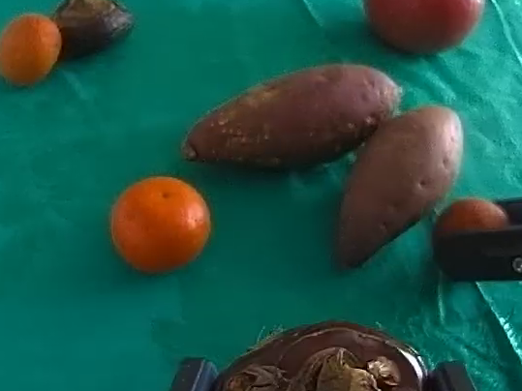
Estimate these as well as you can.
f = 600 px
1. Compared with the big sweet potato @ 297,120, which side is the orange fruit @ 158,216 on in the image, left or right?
Left
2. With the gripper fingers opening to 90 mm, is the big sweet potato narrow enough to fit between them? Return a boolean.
True
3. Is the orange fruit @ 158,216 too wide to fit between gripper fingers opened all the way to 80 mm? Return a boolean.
False
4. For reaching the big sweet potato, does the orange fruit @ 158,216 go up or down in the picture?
Up
